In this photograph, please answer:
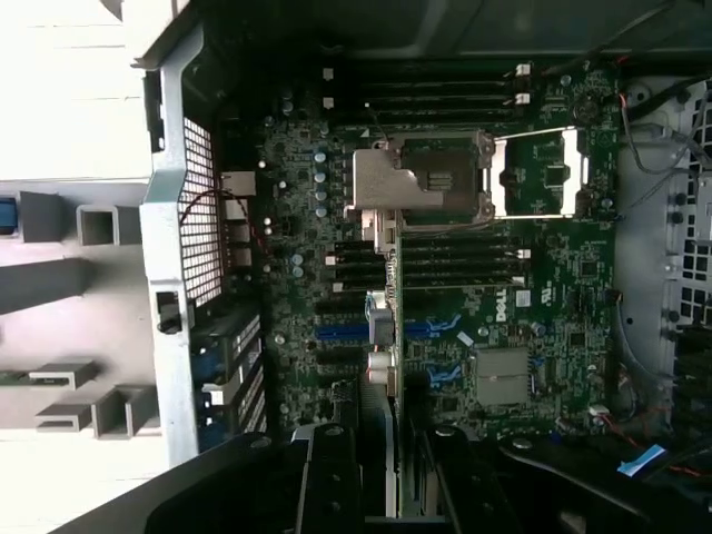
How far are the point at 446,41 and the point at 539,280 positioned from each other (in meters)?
0.20

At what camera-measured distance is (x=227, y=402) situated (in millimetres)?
249

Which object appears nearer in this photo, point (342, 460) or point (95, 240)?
point (342, 460)

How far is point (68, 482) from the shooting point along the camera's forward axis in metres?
0.38

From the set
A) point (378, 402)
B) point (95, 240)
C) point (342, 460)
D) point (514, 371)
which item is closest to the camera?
point (342, 460)

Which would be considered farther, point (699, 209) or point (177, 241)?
point (699, 209)

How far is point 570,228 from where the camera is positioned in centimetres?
34.9

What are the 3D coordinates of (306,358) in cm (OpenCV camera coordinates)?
(-3.9, 7.0, 35.7)

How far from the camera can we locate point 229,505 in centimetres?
9.0

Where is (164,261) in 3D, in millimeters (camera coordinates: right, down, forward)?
(-85, -5, 195)

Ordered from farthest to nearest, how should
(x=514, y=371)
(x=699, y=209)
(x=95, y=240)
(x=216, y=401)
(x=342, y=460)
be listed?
(x=514, y=371) → (x=95, y=240) → (x=699, y=209) → (x=216, y=401) → (x=342, y=460)

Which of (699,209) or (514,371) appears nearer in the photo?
(699,209)

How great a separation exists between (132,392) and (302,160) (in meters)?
0.24

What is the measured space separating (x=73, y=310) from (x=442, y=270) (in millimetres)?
306

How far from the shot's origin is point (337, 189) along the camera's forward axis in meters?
0.34

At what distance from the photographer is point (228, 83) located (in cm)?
27.3

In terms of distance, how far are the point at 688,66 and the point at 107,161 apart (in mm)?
475

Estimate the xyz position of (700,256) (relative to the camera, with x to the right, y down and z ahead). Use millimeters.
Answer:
(274, -13, 344)

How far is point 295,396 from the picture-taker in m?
0.36

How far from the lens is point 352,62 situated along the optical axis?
1.076ft

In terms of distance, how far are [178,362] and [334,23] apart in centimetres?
22.5

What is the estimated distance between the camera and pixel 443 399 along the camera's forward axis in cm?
36.2

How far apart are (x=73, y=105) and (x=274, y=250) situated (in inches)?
7.96
